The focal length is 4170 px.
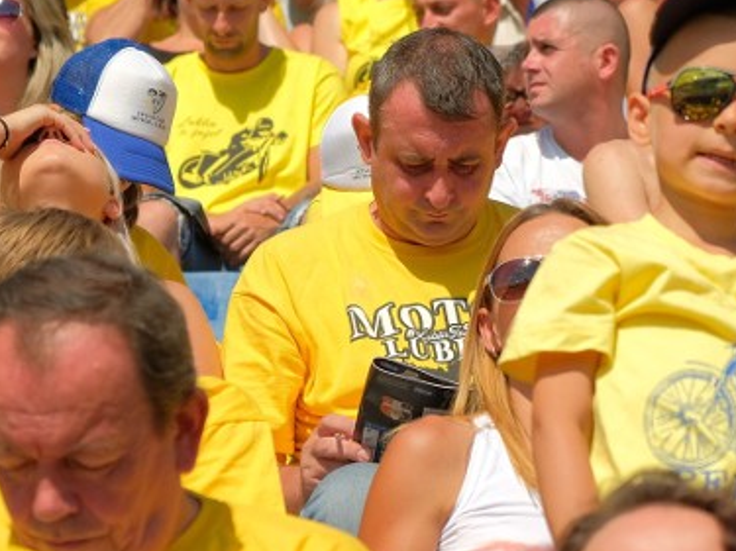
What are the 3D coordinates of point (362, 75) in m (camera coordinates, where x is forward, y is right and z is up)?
(15.37, -0.02, 0.74)

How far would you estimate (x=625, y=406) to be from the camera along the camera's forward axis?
21.7 ft

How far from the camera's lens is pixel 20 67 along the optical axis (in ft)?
42.9

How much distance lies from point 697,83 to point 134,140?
481cm

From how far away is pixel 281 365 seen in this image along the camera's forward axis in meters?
10.1

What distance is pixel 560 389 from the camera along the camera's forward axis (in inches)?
260

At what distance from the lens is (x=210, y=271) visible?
43.3 feet

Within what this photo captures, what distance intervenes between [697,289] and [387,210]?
367 centimetres

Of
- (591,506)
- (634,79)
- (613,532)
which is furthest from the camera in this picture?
(634,79)

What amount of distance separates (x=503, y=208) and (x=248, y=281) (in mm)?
897

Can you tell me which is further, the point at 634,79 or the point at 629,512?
the point at 634,79

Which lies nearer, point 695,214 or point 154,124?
point 695,214

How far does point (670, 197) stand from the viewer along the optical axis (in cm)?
706

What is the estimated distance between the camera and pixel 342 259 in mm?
10329

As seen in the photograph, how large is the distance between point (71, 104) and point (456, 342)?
6.27ft

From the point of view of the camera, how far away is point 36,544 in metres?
5.64

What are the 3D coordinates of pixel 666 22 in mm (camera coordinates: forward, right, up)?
(7191, 515, 437)

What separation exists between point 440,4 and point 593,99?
8.58ft

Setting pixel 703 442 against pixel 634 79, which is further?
pixel 634 79

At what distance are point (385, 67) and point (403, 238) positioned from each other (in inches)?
17.6

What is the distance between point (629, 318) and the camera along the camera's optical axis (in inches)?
266

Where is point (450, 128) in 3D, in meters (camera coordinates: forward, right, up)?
(10.07, 0.20, 0.36)

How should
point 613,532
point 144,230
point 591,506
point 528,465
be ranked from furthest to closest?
point 144,230 → point 528,465 → point 591,506 → point 613,532
